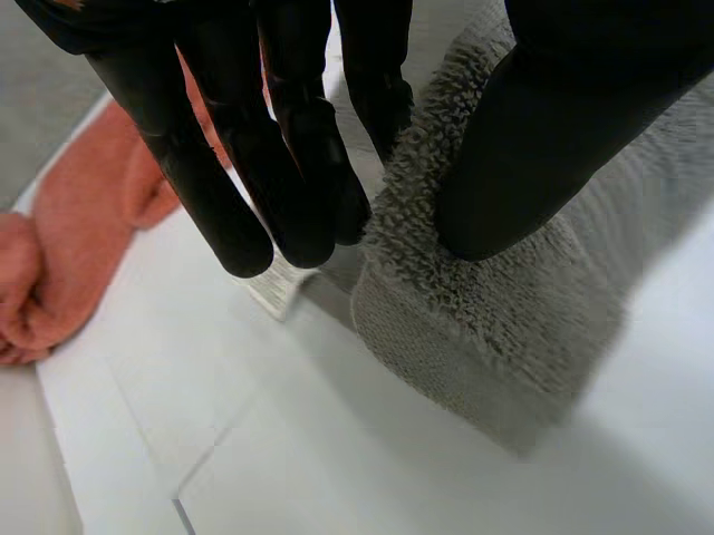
Measure pixel [114, 283] to pixel [96, 168], straight line. (in inches) No need to be exact. 4
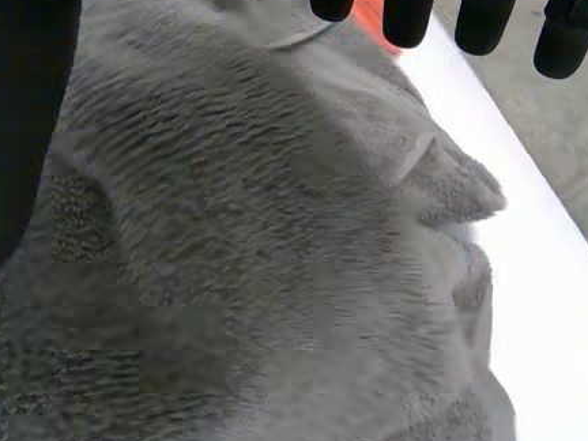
Measure pixel [585, 433] to pixel [471, 75], straight line. (in inches) No need to be exact. 19
